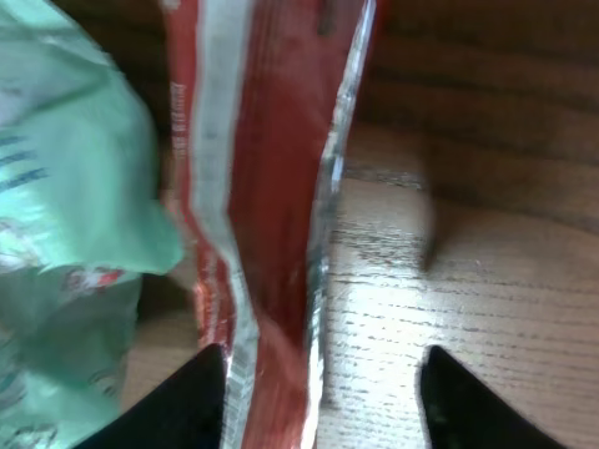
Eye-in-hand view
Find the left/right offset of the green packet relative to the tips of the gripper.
4.7 centimetres left
